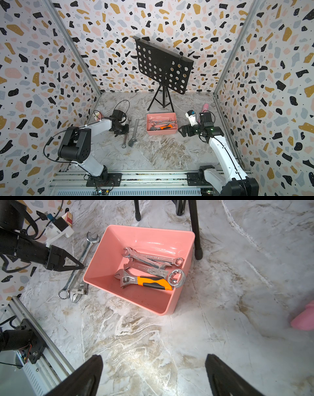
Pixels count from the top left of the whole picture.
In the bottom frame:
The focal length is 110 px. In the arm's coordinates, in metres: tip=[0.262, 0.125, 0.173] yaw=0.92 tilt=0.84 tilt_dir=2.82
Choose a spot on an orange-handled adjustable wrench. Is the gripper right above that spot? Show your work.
Orange-handled adjustable wrench: pixel (152, 282)
Where the gripper would land: (180, 346)
Error right in the picture ≈ -0.057 m
Error up in the picture ≈ 0.140 m
Picture right, in the arm's axes = (cos(yaw), sin(yaw)) = (cos(0.92), sin(0.92)) = (0.606, 0.796)
Picture up, in the arm's axes = (-sin(yaw), cos(yaw)) = (-0.796, 0.606)
Move = error right × picture right + error up × picture up = -0.057 × (0.606, 0.796) + 0.140 × (-0.796, 0.606) = (-0.146, 0.039) m
New position = tip + move = (0.262, 0.125) + (-0.146, 0.039) = (0.116, 0.164) m
Length of the move = √((-0.146)² + 0.039²) = 0.151 m
Lined up (within 0.02 m)? 0.151 ≥ 0.02, so no
